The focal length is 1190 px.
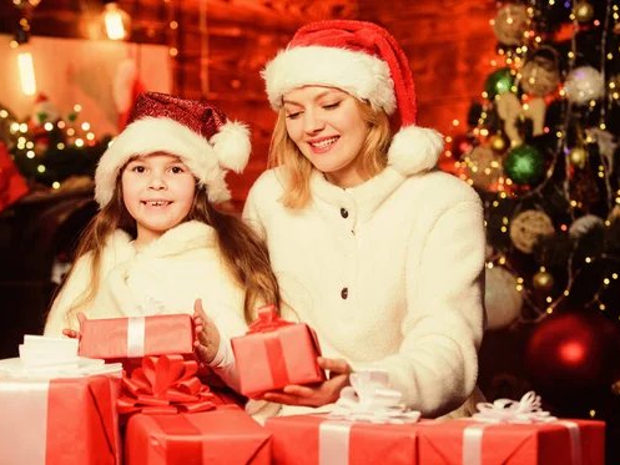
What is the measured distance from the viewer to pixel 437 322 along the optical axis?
2642mm

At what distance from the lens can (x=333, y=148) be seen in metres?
2.87

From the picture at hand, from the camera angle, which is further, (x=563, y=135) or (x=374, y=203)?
(x=563, y=135)

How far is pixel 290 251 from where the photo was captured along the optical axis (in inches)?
116

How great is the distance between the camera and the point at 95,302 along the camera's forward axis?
9.49 ft

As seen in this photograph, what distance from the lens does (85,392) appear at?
81.9 inches

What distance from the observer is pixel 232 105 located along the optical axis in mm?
7290

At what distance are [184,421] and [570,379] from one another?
10.2ft

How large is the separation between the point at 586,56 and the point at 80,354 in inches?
139

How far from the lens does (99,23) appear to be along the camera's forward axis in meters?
6.62

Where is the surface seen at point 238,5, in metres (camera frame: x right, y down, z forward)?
(-0.44, -1.40, 7.36)

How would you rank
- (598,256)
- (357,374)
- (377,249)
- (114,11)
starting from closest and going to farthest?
(357,374)
(377,249)
(598,256)
(114,11)

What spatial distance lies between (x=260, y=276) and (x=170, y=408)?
66 cm

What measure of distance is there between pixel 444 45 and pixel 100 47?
215 cm

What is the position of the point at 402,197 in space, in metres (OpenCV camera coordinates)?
(0.22, -0.08, 2.89)

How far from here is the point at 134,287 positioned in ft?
9.37

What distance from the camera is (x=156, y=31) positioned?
22.8ft

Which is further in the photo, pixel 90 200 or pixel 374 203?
pixel 90 200

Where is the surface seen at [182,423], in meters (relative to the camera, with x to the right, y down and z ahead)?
(-0.23, 0.34, 2.14)

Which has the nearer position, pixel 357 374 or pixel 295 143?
pixel 357 374

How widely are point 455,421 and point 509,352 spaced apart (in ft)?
13.0

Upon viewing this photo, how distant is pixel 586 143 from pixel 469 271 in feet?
8.85

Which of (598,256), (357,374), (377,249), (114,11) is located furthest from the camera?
(114,11)
